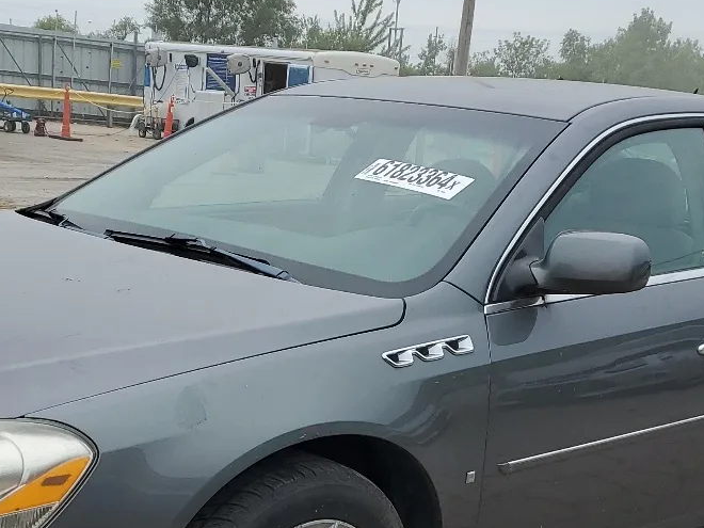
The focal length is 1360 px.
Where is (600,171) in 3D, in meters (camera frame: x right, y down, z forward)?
(0.69, -0.26, 3.84)

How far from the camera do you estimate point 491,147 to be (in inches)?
150

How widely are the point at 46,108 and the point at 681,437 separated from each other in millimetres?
39255

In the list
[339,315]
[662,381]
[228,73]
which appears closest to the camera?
[339,315]

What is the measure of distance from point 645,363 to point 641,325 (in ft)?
0.34

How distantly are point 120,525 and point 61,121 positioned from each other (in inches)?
1445

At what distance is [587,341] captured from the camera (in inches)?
140

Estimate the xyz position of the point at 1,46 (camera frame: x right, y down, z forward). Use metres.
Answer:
(-11.45, -7.06, 45.06)

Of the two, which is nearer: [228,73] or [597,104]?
[597,104]

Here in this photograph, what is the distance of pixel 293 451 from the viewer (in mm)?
2981

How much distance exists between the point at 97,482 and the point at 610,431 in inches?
62.0

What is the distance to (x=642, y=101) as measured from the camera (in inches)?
163

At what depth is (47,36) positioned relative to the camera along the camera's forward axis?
4560 centimetres

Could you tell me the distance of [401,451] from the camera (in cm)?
314

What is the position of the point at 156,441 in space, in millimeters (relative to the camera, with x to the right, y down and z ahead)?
(-389, 352, 2680)

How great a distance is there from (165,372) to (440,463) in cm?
77

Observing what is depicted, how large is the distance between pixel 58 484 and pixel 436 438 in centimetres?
99

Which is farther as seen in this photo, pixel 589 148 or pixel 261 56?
pixel 261 56

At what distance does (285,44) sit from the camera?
64.7 meters

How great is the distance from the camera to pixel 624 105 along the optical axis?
407 centimetres

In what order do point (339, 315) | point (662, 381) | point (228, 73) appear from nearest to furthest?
point (339, 315) → point (662, 381) → point (228, 73)

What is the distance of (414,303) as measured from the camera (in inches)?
129
